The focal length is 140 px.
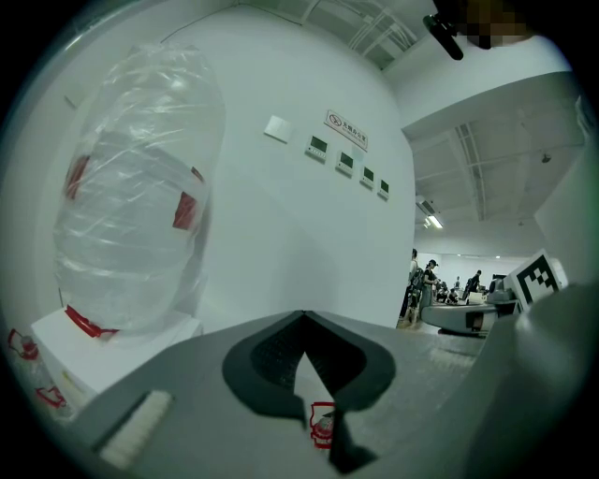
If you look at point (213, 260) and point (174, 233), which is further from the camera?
point (213, 260)

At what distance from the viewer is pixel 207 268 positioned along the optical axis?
31.7 cm

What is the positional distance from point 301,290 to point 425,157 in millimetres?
1688

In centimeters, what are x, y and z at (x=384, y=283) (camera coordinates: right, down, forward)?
(38.5, 20.7, 60.1)

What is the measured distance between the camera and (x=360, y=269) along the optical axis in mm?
536

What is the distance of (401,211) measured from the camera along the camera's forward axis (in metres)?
0.668

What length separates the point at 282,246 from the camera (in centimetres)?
40.7

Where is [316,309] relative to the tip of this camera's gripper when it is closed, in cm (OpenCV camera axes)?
(4.0, 18.6, 34.3)

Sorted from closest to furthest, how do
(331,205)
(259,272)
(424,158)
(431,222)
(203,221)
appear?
(203,221) < (259,272) < (331,205) < (424,158) < (431,222)

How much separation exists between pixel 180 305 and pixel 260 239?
276 millimetres

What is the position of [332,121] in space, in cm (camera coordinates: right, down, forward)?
(12.6, -50.3, 48.9)

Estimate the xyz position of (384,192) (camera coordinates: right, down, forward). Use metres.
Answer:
(0.390, -0.228, 0.606)

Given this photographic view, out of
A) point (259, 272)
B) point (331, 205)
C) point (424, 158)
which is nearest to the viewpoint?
point (259, 272)

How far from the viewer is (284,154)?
1.341ft

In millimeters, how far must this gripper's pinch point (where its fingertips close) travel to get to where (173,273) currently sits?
250

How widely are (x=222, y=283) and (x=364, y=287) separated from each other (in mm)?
521

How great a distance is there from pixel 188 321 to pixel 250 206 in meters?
0.331

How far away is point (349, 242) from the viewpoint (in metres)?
0.512

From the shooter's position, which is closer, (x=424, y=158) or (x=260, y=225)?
(x=260, y=225)

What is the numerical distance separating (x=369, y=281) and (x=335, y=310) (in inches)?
7.73

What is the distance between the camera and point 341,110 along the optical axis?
0.512 meters

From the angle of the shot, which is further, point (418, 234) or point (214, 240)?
point (418, 234)

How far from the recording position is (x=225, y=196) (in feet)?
1.109

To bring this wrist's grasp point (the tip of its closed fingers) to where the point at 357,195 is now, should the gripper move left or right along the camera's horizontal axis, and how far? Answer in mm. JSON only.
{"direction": "right", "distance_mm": 209}

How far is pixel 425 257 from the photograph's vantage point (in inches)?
130.26

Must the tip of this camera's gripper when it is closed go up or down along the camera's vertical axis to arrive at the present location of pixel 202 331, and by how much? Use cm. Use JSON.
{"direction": "down", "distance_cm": 20.1}

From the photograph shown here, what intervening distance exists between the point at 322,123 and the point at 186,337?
0.778 meters
